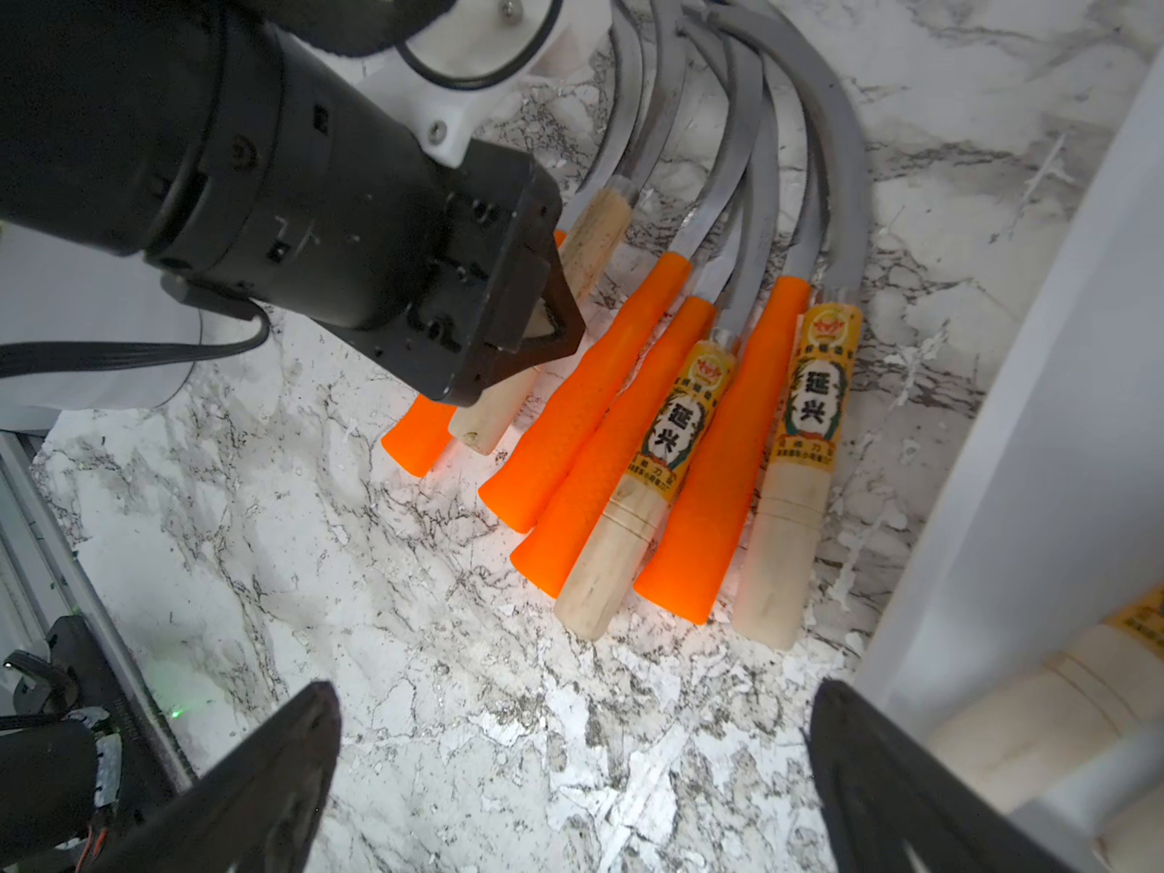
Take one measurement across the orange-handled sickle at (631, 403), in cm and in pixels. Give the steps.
True size ≈ 14.4 cm
Opposite edges: (531, 581), (692, 296)
Size in the image = √((692 − 531)² + (581 − 296)²) = 327 px
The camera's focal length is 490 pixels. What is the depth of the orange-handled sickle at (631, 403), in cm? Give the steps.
Depth = focal length × true size / size in the image = 490 × 14.4 / 327 = 21.6 cm
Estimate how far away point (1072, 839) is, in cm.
15.9
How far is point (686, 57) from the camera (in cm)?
26.1
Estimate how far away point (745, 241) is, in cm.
23.1
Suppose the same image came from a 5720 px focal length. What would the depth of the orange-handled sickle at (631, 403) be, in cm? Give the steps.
Depth = focal length × true size / size in the image = 5720 × 14.4 / 327 = 251.9 cm
